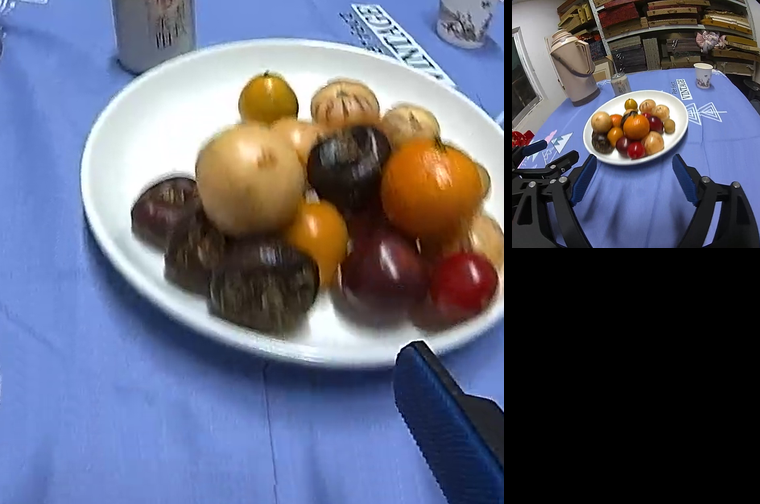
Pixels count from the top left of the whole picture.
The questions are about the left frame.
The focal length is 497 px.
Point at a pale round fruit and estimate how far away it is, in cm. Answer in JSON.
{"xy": [249, 180], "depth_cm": 18.4}
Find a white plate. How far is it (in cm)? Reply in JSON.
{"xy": [131, 136], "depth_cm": 29.2}
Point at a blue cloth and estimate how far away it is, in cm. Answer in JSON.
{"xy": [2, 192], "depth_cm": 29.2}
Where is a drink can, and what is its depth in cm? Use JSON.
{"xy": [156, 11], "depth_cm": 34.7}
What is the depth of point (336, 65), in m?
0.344
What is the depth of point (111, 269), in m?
0.247
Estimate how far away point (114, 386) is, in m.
0.203
